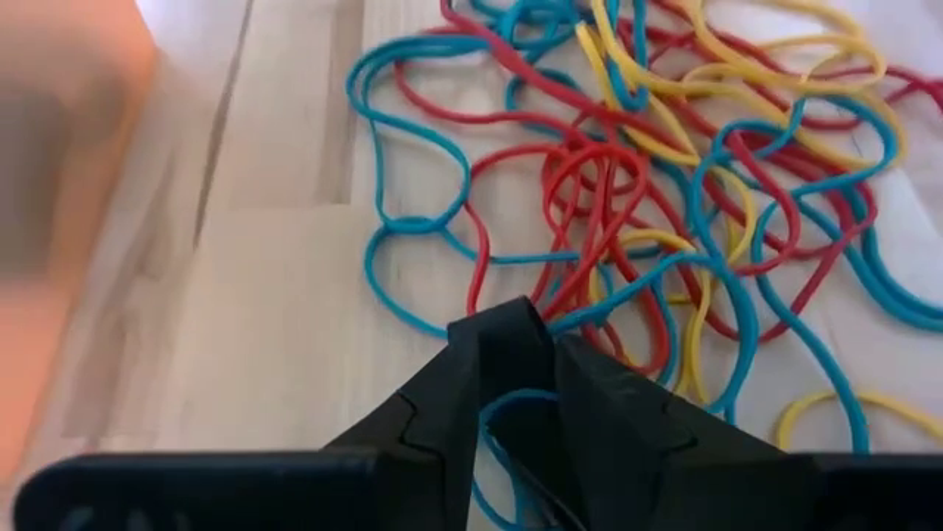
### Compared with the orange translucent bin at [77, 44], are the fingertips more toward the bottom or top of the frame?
bottom

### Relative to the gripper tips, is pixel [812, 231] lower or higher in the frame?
higher

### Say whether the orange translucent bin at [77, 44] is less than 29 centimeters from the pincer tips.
yes

